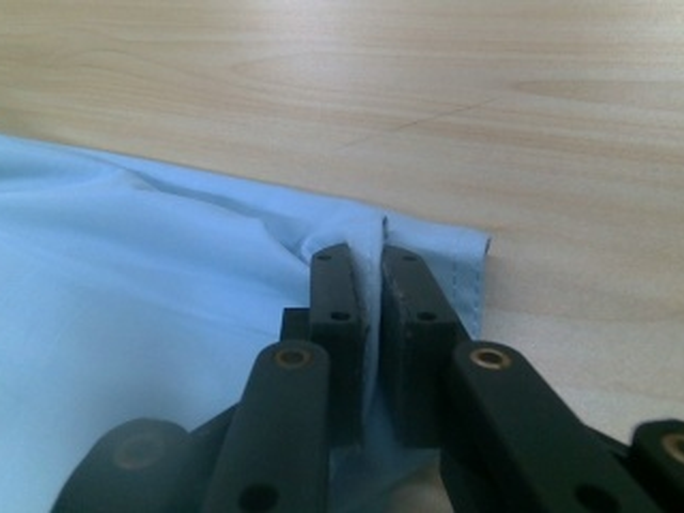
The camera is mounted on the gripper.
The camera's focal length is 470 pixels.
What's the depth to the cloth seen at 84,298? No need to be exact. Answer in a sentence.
The estimated depth of the cloth seen at 84,298 from the camera is 13cm.
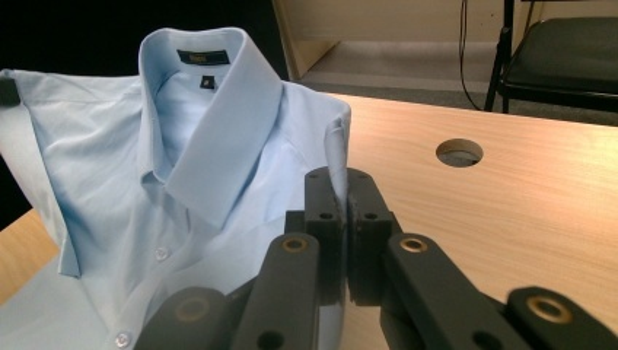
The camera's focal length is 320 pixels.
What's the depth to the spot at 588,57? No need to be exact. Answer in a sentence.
The estimated depth of the spot at 588,57 from the camera is 80cm.
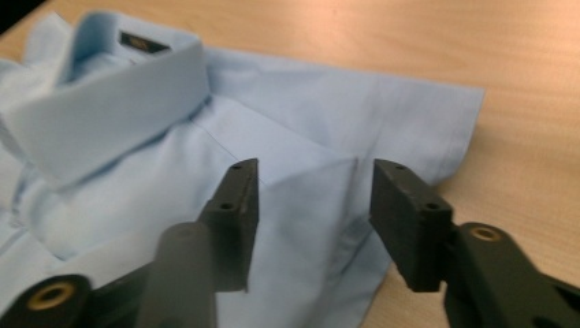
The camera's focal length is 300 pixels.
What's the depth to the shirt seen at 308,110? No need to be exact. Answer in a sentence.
The estimated depth of the shirt seen at 308,110 from the camera is 18cm.
